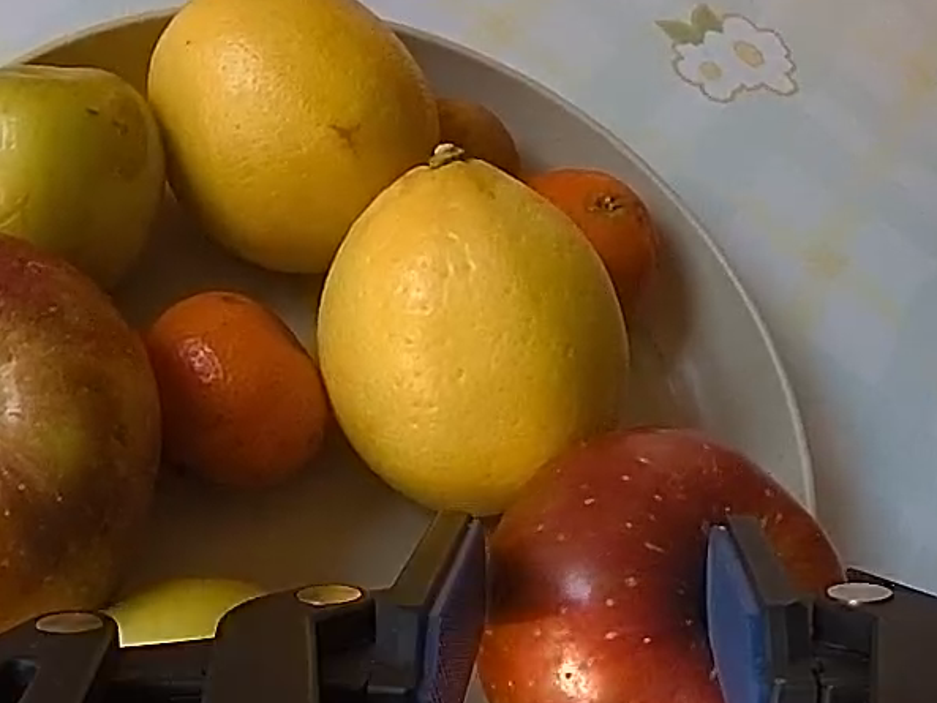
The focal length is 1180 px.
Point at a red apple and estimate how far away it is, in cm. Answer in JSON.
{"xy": [594, 659], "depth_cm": 13.1}
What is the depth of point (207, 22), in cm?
19.7
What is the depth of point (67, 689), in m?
0.079
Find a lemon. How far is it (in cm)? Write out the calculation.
Location: (286, 103)
Edge pixels: (189, 209), (369, 12)
Size in pixels = √((369 - 189)² + (209 - 12)²) = 267 px
True size ≈ 4.7 cm
Distance from the camera = focal length × true size / size in pixels = 1180 × 4.7 / 267 = 20.8 cm
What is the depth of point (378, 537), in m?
0.202
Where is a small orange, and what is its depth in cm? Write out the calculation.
Location: (242, 395)
Edge pixels: (222, 291), (255, 487)
Size in pixels = √((255 - 222)² + (487 - 291)²) = 199 px
True size ≈ 3.2 cm
Distance from the camera = focal length × true size / size in pixels = 1180 × 3.2 / 199 = 19.0 cm
